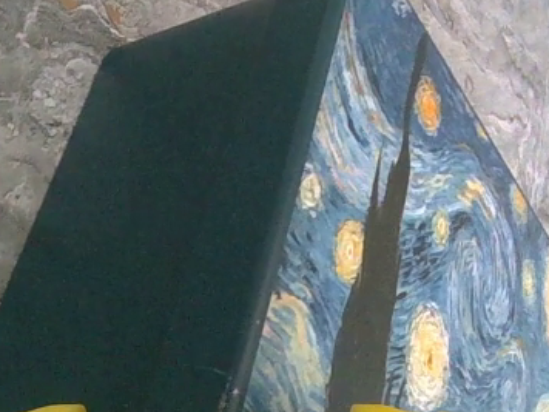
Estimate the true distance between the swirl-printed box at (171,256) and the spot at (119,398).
I get 2.6 centimeters.
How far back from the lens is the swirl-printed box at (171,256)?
It's roughly 10.7 centimeters from the lens.
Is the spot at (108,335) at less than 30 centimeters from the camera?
Yes.
